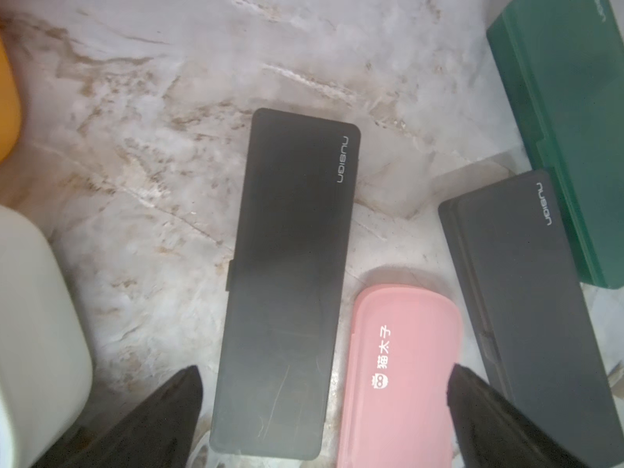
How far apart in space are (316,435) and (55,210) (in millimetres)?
216

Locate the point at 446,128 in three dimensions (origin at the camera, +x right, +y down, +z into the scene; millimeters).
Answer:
(101, -74, 189)

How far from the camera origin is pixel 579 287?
0.166 meters

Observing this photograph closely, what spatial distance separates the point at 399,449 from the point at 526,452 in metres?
0.145

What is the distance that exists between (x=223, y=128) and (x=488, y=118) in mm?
196

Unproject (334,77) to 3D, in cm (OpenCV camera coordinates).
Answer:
(1.7, -10.4, 18.7)

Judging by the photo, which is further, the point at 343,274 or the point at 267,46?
the point at 267,46

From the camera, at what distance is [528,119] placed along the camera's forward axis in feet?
0.587

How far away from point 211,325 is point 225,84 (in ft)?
0.513

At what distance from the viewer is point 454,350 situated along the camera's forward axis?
175 millimetres

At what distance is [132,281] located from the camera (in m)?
0.183

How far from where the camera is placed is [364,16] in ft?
0.613

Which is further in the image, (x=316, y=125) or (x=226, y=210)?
(x=226, y=210)

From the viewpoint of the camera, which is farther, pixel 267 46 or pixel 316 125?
pixel 267 46

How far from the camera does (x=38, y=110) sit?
0.592ft

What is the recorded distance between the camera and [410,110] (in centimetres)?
18.8

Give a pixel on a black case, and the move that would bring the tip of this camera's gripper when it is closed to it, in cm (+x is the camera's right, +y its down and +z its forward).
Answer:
(289,263), offset (-1.9, -3.3, 6.8)

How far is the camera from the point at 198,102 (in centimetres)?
18.4
